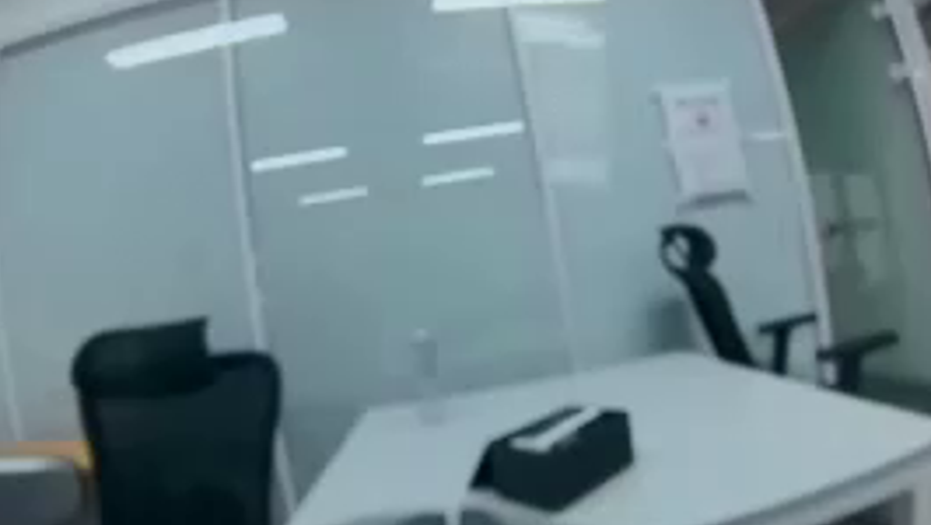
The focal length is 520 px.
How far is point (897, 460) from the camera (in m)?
0.563
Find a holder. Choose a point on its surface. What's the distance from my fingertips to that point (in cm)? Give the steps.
Where the fingertips would meet: at (421, 501), depth: about 10.7 cm
Holder: at (554, 449), depth: about 69.8 cm
Forward = object depth - fingertip depth = 69.8 - 10.7 = 59.1 cm
Right of the fingertips: about 14.7 cm
Down from the fingertips: about 21.9 cm
Straight-line distance = sqrt(forward^2 + right^2 + down^2) = sqrt(59.1^2 + 14.7^2 + 21.9^2) = 64.7 cm
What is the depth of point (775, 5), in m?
2.082
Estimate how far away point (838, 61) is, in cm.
216.6
